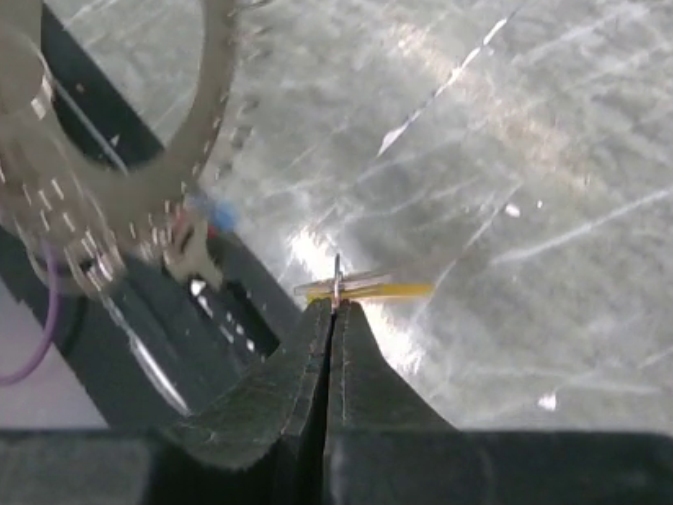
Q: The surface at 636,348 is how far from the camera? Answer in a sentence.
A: The surface at 636,348 appears at a camera distance of 0.33 meters.
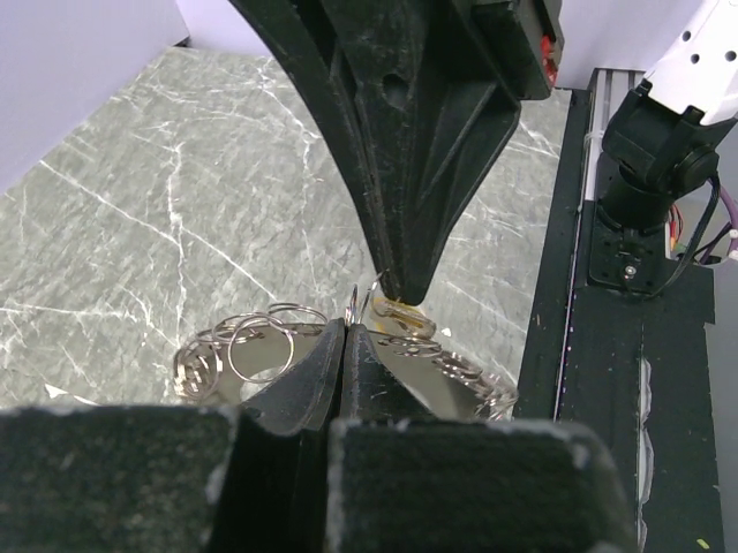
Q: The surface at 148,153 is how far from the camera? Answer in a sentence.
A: The surface at 148,153 appears at a camera distance of 0.64 meters.
